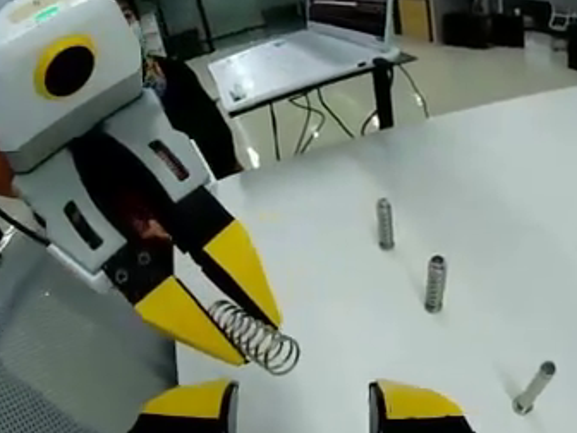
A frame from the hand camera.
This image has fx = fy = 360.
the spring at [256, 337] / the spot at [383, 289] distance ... 8 inches
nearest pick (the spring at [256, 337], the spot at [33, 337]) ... The spring at [256, 337]
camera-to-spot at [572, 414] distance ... 7 inches
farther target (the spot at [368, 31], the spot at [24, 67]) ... The spot at [368, 31]
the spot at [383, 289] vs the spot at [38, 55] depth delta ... 9 inches
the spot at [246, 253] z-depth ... 6 inches
